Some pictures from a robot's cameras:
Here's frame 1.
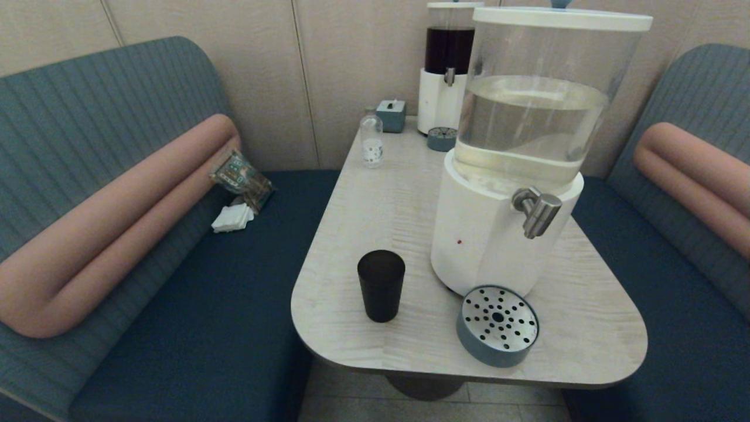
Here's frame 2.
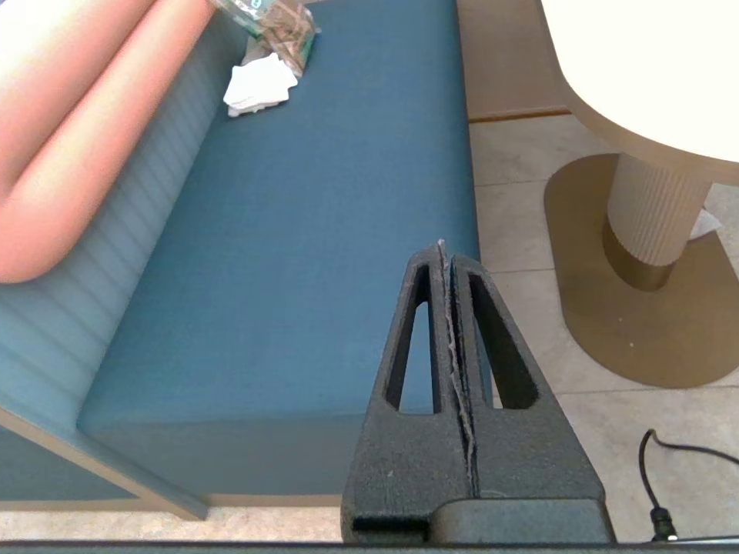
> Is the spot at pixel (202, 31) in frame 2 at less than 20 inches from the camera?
No.
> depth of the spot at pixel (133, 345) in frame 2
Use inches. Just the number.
30.7
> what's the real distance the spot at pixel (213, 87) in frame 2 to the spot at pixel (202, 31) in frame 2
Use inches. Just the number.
4.6
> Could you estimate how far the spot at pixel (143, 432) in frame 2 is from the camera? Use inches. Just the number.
28.7
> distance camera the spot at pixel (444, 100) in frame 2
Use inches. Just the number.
38.9
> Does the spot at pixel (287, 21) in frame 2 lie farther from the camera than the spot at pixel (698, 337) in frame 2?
Yes.
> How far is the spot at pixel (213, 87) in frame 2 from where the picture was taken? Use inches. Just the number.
44.1
